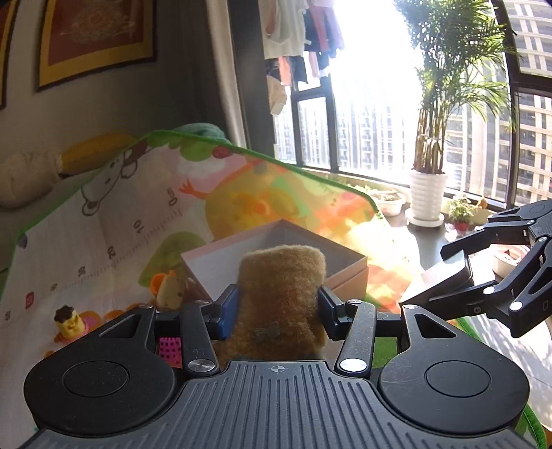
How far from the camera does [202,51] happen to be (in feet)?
2.536

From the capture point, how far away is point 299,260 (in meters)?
0.147

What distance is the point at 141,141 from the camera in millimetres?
617

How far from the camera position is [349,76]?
229.9 centimetres

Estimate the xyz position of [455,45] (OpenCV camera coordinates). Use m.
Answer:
(1.192, -1.211, 1.059)

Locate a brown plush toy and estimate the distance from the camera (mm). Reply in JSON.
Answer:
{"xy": [283, 287], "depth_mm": 135}

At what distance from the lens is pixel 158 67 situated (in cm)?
106.5

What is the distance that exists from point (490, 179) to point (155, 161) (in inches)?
86.55

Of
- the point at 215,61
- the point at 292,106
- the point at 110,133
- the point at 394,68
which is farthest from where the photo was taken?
the point at 292,106

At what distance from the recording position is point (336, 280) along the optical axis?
0.970 feet

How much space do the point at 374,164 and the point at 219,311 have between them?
2.799 metres

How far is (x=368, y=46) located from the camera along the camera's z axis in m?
1.833

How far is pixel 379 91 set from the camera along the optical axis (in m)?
2.134

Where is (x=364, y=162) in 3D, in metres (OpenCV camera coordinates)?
(0.985, -0.730, 2.686)

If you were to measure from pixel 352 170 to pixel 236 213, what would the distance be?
2.585 metres

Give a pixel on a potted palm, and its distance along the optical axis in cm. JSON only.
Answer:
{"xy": [428, 193], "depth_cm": 159.1}

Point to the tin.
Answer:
(438, 283)

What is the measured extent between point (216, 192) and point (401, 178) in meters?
2.315

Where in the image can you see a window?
[366, 138]

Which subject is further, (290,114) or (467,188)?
(290,114)
